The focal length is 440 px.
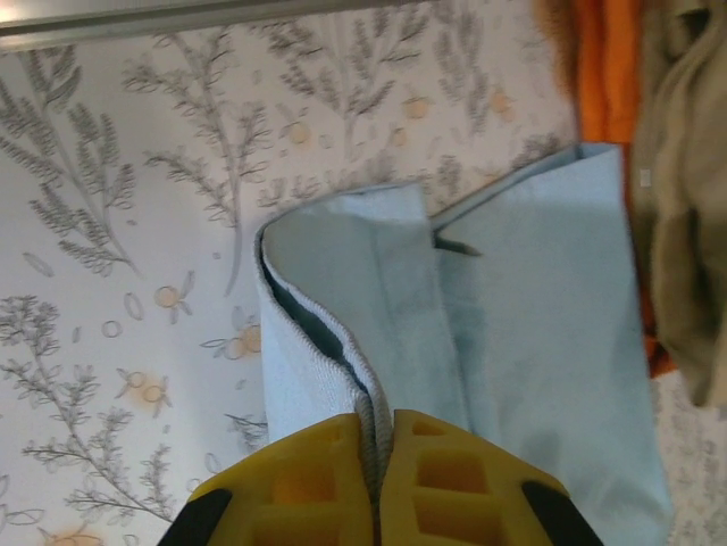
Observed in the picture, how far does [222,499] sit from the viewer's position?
61 millimetres

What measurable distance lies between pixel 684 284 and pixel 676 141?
0.089 m

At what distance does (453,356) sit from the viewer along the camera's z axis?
0.824ft

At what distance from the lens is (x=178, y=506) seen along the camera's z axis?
0.628 feet

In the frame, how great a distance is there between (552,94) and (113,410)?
29.7 centimetres

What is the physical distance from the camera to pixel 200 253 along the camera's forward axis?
182 millimetres

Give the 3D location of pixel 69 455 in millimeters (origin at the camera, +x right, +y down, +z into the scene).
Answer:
(-113, 69, 166)

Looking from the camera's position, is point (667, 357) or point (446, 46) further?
point (667, 357)

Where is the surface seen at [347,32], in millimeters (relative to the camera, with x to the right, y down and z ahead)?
(-9, -111, 202)

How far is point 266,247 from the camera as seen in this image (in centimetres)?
18.9

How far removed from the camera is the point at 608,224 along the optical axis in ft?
0.924

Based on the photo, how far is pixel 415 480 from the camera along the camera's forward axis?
0.067 metres

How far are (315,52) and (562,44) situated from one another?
17.8cm

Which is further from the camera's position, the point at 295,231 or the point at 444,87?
the point at 444,87

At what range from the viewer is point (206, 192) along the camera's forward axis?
0.588ft

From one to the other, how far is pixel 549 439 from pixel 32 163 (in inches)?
12.91

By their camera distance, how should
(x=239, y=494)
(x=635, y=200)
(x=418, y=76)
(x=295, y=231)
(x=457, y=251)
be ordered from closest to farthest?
1. (x=239, y=494)
2. (x=295, y=231)
3. (x=418, y=76)
4. (x=457, y=251)
5. (x=635, y=200)

